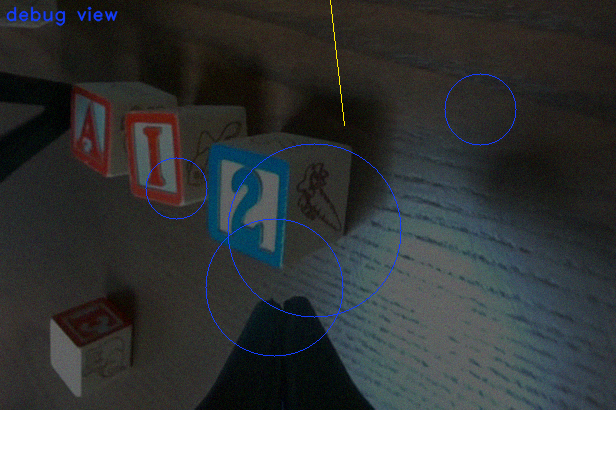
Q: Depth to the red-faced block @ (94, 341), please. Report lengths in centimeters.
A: Depth: 22.4 centimeters.
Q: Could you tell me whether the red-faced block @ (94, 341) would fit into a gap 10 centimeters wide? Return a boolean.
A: true
